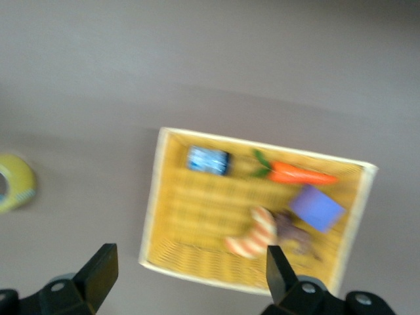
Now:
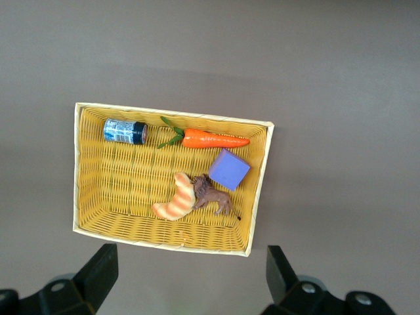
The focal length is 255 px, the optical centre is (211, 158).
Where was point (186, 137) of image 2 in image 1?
[274, 171]
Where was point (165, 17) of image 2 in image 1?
[260, 41]
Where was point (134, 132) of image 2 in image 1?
[222, 163]
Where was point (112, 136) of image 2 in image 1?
[196, 165]
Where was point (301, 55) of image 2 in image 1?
[399, 92]
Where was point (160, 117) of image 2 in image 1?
[252, 149]
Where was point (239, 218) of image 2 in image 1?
[318, 259]
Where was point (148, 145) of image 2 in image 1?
[227, 175]
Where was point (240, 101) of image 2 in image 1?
[329, 135]
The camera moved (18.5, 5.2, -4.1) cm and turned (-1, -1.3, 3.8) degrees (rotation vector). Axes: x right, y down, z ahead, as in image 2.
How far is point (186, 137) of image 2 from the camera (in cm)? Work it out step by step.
In image 1: (274, 171)
Lens distortion: small
With the camera's turn undone = (274, 171) rotated by (1, 1.3, -3.8) degrees = (281, 162)
Disparity in x = 281 - 186 = 95 px
Pixels from centre = 281 - 211 = 70 px
Depth = (focal length * move right - pixels from centre * move ahead) / disparity = (255 * 18.5 - 70 * (-4.1)) / 95 = (4717.5 - (-287)) / 95 = 5004.5 / 95 = 52.7 cm
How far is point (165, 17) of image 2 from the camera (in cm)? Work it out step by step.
In image 1: (260, 41)
Lens distortion: small
With the camera's turn undone = (260, 41) rotated by (1, 1.3, -3.8) degrees = (258, 32)
Disparity in x = 258 - 165 = 93 px
Pixels from centre = 258 - 211 = 47 px
Depth = (focal length * move right - pixels from centre * move ahead) / disparity = (255 * 18.5 - 47 * (-4.1)) / 93 = (4717.5 - (-192.7)) / 93 = 4910.2 / 93 = 52.8 cm
